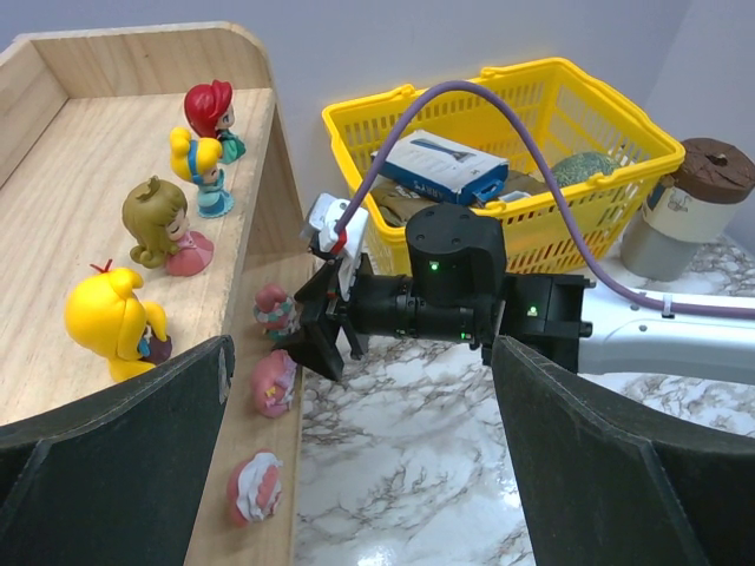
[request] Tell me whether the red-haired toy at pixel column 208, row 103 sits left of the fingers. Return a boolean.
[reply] True
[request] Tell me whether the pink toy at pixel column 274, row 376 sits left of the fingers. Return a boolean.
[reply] True
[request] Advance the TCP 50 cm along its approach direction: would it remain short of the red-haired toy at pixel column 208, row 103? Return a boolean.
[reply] False
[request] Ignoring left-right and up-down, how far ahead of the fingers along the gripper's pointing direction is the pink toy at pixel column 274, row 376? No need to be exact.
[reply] ~12 cm
